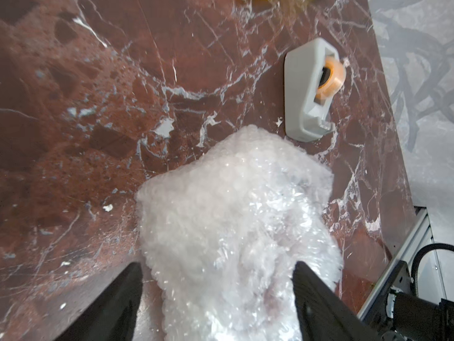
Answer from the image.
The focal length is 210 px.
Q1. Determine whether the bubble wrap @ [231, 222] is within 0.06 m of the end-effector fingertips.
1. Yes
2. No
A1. 1

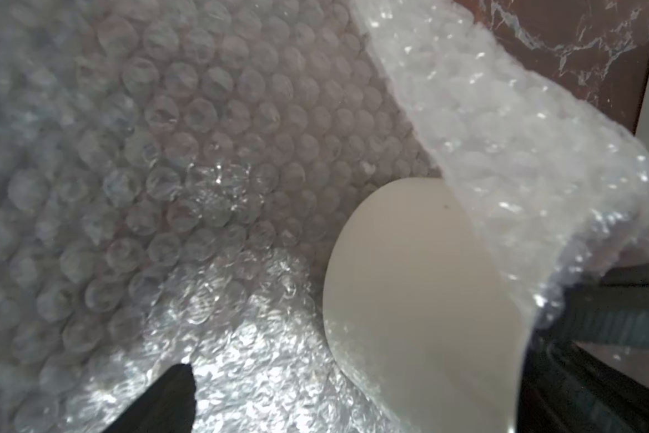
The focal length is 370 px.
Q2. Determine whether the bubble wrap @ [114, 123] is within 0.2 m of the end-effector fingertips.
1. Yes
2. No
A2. 1

